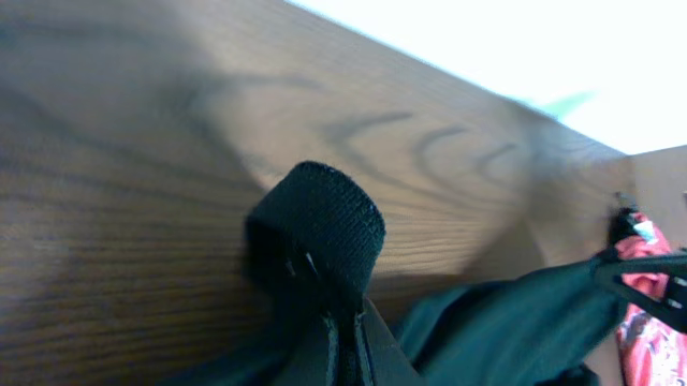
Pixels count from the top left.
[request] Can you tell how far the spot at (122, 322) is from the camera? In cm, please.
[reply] Estimated at 16.2 cm.
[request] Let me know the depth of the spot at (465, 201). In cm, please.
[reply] About 35.9 cm.
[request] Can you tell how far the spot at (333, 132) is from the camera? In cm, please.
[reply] I'd estimate 26.1 cm.
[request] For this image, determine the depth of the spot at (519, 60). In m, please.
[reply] Looks like 0.363 m.
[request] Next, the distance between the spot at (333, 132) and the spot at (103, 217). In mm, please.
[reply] The distance is about 154 mm.
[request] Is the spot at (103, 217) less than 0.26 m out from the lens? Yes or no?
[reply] yes
